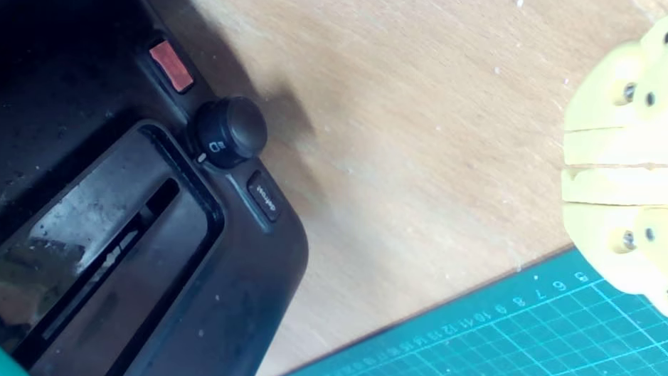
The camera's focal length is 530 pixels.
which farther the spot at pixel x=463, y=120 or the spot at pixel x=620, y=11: The spot at pixel x=463, y=120.
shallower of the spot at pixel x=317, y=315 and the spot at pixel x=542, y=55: The spot at pixel x=542, y=55.
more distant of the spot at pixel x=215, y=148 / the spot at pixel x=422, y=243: The spot at pixel x=422, y=243.
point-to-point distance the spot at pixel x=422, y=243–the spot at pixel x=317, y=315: 4.8 inches.
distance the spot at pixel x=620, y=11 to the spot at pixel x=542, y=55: 1.3 inches.
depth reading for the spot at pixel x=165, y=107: 9.2 inches.
